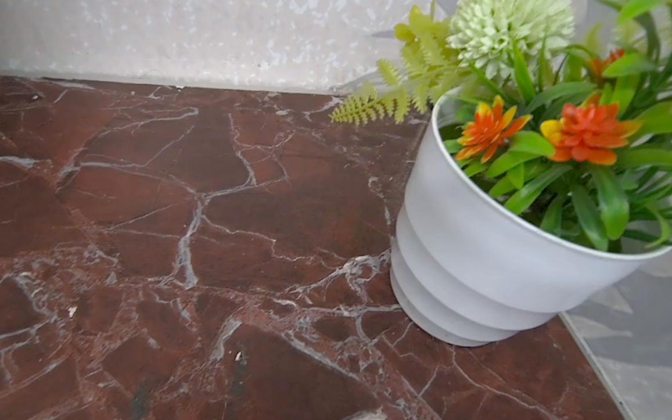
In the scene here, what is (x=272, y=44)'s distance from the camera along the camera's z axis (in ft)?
1.456

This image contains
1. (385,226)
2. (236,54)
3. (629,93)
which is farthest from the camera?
(236,54)

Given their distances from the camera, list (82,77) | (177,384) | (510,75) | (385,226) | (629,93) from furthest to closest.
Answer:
(82,77)
(385,226)
(510,75)
(177,384)
(629,93)

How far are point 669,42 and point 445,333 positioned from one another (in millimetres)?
168

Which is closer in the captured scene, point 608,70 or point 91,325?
point 608,70

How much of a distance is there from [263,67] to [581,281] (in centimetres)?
37.5

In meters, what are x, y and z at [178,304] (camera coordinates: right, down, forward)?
(-0.100, 0.056, 0.233)

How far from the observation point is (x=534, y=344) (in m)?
0.285

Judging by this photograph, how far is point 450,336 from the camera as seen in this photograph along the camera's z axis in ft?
0.848

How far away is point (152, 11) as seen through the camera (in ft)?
1.272

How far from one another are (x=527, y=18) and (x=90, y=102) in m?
0.335

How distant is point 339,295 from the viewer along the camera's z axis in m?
0.271

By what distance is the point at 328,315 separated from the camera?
10.14 inches

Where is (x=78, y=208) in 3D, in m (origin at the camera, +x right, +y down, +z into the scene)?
(-0.184, -0.001, 0.262)

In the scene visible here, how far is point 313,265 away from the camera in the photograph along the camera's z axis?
283 mm

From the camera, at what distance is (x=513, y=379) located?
0.262 metres

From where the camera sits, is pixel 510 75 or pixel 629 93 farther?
pixel 510 75

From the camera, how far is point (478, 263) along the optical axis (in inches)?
7.86

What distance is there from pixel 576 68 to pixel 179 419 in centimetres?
25.3

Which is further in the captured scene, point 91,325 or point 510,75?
point 510,75

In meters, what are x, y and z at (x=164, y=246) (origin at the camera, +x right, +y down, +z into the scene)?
(-0.120, 0.024, 0.259)

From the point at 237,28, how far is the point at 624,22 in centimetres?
33.7

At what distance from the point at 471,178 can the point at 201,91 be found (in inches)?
11.40
